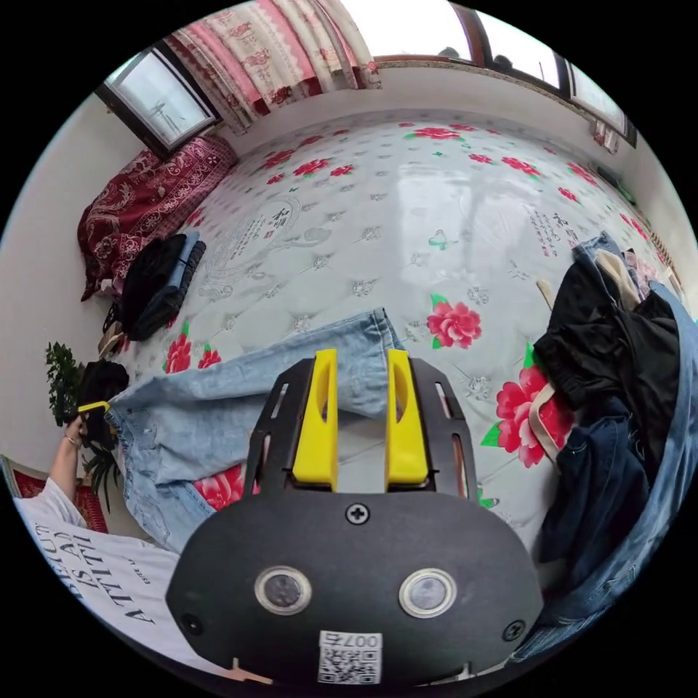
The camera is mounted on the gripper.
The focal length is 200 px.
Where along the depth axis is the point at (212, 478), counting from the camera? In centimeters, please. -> 34.4cm
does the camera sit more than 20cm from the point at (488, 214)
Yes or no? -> Yes
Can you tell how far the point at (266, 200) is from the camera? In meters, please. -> 0.623m
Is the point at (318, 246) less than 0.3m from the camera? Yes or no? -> No
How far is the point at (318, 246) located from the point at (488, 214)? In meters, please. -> 0.437m
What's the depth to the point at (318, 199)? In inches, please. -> 20.5in
